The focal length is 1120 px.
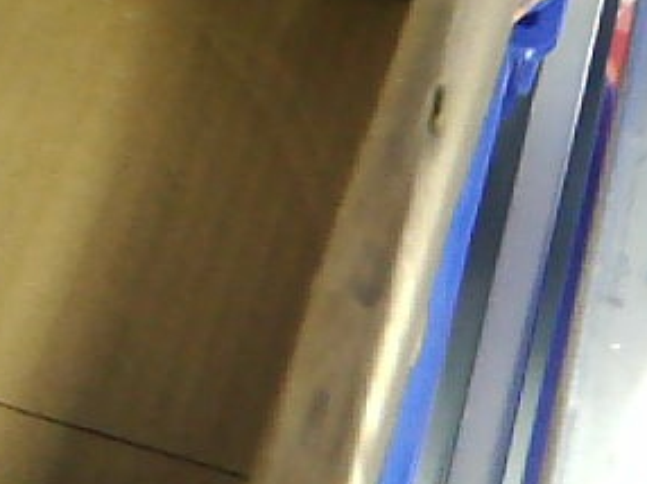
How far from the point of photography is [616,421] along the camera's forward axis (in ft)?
0.93

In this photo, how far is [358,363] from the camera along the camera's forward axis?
3.66 inches

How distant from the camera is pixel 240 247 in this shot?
31.5cm

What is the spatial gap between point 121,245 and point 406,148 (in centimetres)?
22.3

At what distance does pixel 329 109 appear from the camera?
0.33 metres

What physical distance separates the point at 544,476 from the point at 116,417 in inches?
4.34

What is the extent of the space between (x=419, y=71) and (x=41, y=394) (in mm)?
223

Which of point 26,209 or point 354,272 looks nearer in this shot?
point 354,272

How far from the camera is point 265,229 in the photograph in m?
0.32

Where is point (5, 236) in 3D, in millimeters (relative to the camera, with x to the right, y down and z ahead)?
(-89, -2, 315)

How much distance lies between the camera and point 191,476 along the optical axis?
0.30 m

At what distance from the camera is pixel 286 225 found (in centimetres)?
31.6

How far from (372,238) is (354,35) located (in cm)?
24.6

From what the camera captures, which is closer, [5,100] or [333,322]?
[333,322]

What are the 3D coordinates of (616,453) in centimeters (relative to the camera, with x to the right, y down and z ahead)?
(7.1, 5.1, 28.0)

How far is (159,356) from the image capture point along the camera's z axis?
0.31 meters

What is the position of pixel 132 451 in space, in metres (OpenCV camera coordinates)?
(-0.050, 0.054, 0.300)

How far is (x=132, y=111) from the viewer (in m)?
0.33

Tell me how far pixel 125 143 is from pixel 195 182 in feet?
0.08

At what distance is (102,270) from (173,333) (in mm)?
27
